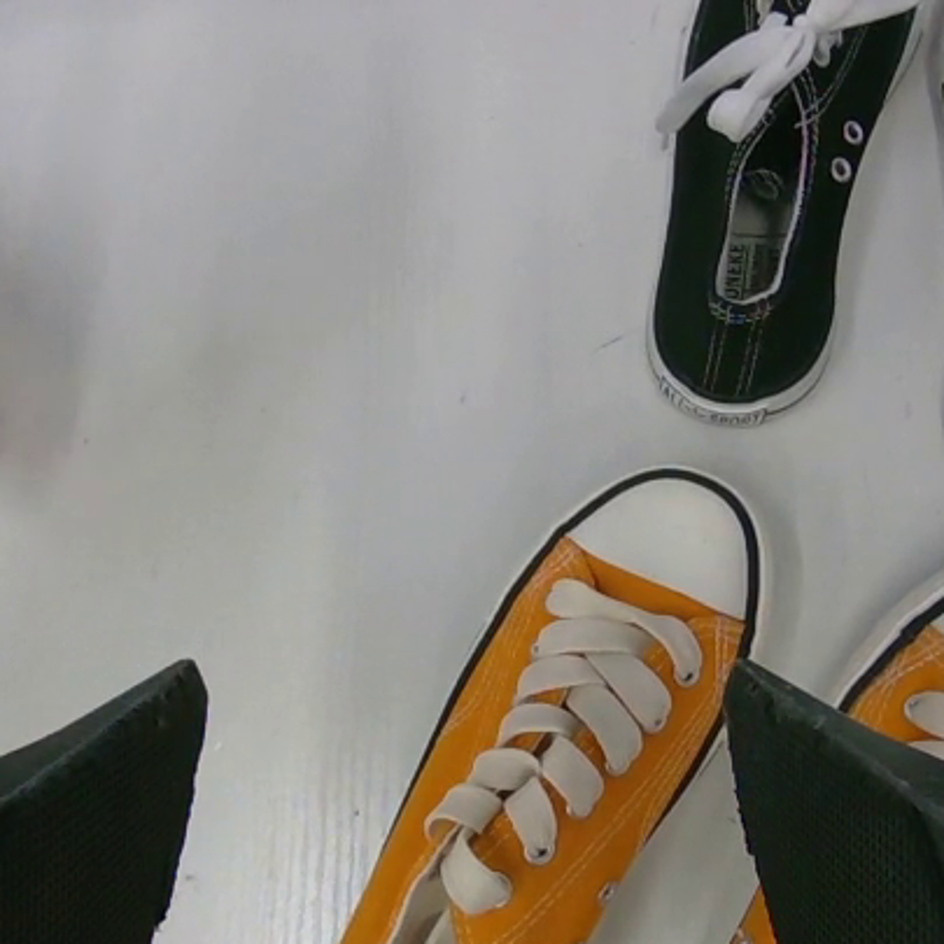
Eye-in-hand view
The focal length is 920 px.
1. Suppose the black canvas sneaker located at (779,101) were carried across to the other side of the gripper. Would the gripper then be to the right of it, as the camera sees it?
Yes.
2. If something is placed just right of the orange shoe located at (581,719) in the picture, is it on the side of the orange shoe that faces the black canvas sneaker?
Yes.
